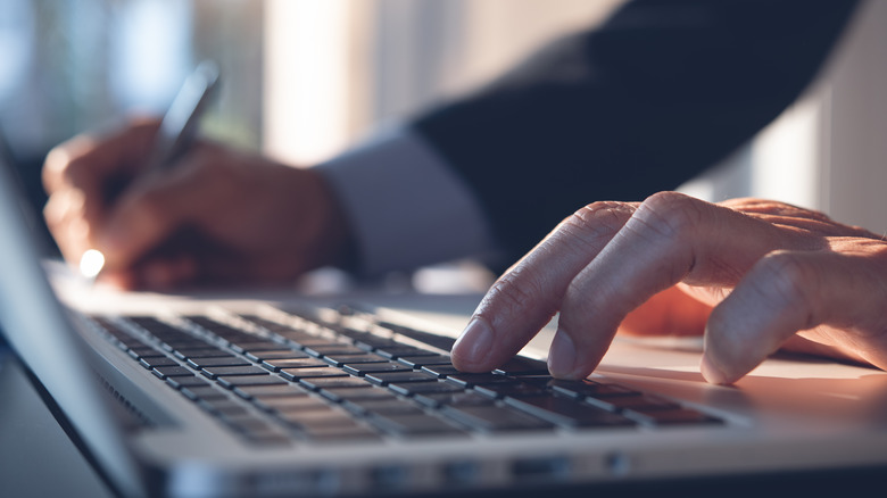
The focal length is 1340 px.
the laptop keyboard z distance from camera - 0.486 meters
